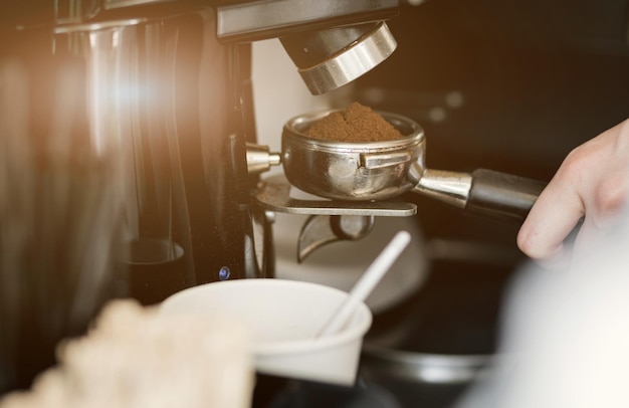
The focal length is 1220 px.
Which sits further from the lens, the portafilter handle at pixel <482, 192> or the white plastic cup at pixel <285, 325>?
portafilter handle

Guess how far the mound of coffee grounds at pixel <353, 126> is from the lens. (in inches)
24.5

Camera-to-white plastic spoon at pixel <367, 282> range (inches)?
20.6

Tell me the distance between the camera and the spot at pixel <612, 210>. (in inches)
23.9

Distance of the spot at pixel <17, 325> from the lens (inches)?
22.2

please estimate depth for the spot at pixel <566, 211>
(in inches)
24.7

